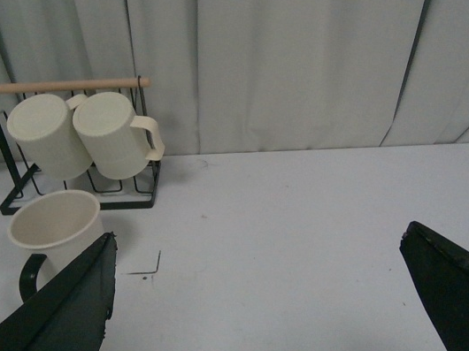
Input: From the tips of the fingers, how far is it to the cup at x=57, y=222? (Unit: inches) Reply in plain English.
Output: Around 15.2 in to the cup at x=57, y=222.
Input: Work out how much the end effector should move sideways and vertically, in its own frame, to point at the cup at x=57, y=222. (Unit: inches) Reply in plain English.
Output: You'd move 7.9 in left and 8.4 in down.
